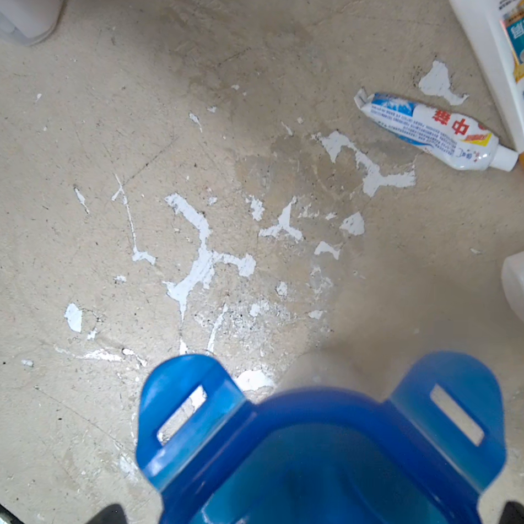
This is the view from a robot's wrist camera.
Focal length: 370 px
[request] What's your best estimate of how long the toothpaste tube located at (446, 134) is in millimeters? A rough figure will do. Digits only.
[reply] 92
